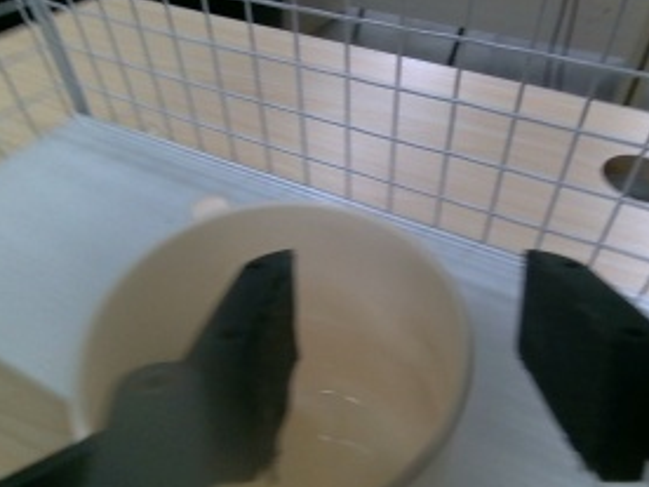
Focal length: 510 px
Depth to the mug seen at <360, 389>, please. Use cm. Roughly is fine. 18 cm
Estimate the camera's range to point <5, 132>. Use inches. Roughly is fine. 15 in
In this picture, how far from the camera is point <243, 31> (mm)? 491 mm
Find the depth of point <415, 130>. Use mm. 352 mm
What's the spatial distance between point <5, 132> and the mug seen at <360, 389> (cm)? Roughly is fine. 33 cm
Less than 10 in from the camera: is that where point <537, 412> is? yes
